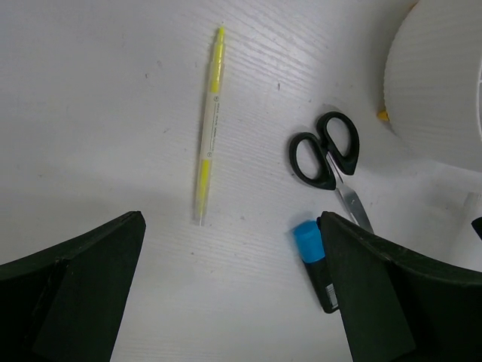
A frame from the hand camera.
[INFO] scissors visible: yes
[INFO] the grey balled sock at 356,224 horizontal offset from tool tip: not in the image
